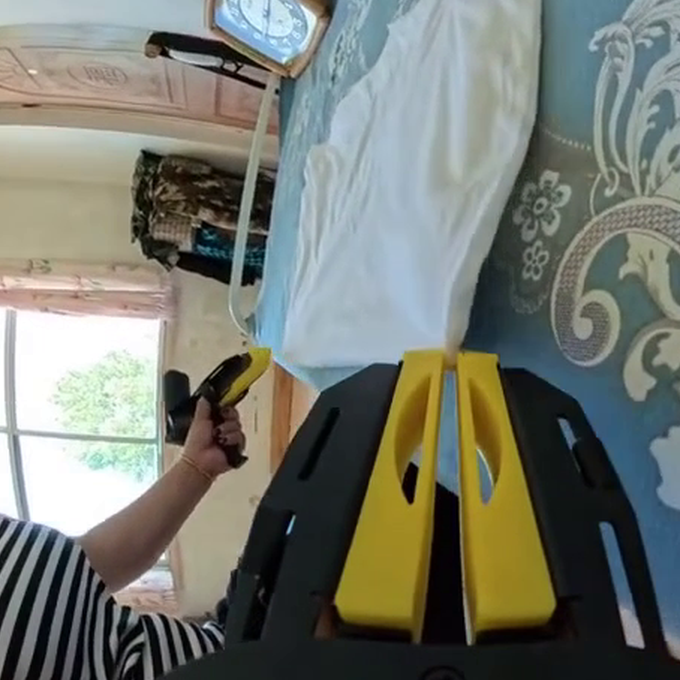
How much distance separates the camera from the spot at (210, 220)?
(A) 2.6 m
(B) 1.7 m
A
how far away is the spot at (181, 48) from the spot at (590, 192)
(A) 1.1 m
(B) 1.8 m
(C) 0.7 m
B
whats closer to the camera the spot at (590, 192) or the spot at (175, 214)
(A) the spot at (175, 214)
(B) the spot at (590, 192)
B
Where along the depth axis is the spot at (181, 48), counting from the camera?
(A) 1.4 m
(B) 2.2 m
(C) 3.3 m
(D) 0.9 m
A
